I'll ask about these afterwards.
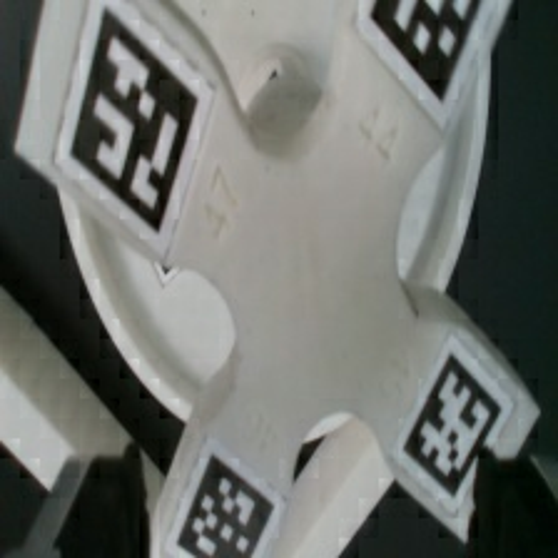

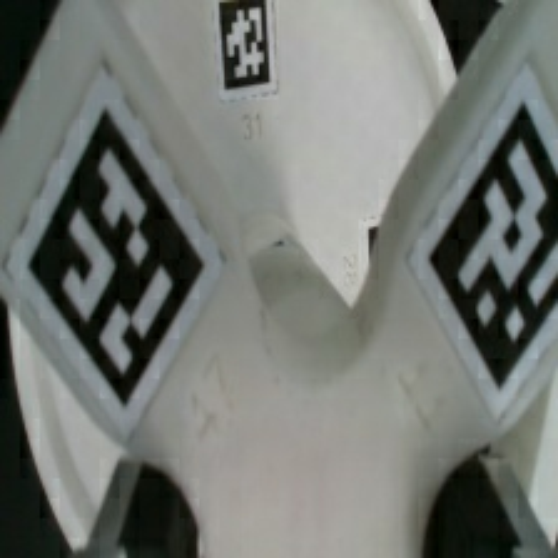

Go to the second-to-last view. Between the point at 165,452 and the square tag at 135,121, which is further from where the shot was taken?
My answer is the point at 165,452.

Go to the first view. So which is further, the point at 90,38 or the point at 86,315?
The point at 86,315 is more distant.

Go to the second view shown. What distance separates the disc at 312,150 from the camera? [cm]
It's about 18.2 centimeters away.

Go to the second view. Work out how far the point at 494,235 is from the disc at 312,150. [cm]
Close to 12.4 centimeters.

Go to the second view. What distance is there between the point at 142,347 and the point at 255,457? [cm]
It comes to 2.3 centimeters.

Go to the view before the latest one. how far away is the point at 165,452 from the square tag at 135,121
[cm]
The distance is about 18.0 centimeters.

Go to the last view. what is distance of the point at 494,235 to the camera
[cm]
It's roughly 6.2 centimeters from the lens.

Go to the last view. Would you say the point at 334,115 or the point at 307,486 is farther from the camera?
The point at 334,115 is more distant.

